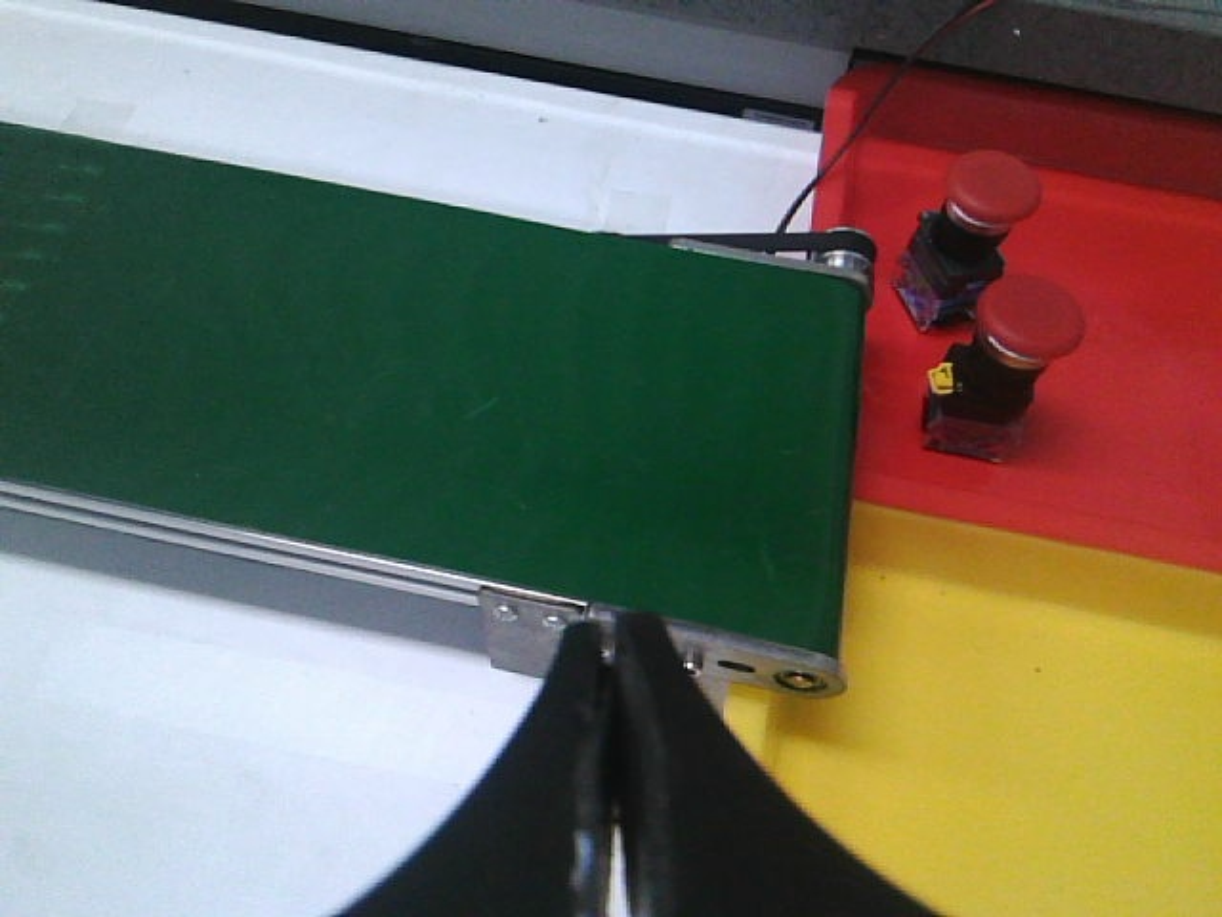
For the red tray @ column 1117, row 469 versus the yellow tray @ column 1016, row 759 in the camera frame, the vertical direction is up.
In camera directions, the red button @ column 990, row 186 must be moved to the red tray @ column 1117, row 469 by 6 centimetres to the right, 11 centimetres down and 2 centimetres forward.
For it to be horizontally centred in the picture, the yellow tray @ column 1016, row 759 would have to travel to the left.
